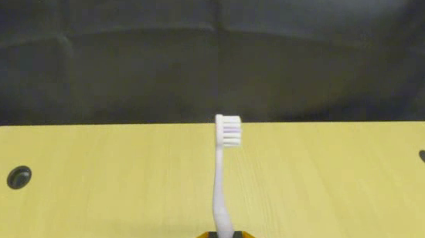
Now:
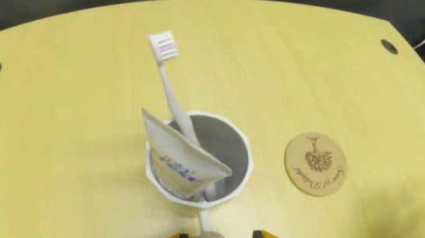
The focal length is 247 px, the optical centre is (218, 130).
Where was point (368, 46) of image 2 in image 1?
[404, 159]
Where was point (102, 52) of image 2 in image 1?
[124, 184]
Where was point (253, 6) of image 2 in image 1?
[288, 129]
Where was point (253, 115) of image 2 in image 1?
out of view
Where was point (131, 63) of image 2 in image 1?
[152, 204]
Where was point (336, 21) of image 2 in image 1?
[376, 136]
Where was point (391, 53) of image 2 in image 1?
out of view
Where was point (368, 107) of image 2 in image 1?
out of view
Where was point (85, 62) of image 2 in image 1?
[106, 193]
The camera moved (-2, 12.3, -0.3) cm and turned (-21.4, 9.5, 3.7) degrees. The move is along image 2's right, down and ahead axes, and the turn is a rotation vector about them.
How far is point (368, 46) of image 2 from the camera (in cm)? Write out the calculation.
Same point in image 1: (404, 159)
Lens distortion: too large to triangulate
Depth by eye ≈ 49.7 cm
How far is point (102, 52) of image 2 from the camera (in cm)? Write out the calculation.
Same point in image 1: (124, 184)
Lens distortion: too large to triangulate
Depth by eye ≈ 36.5 cm
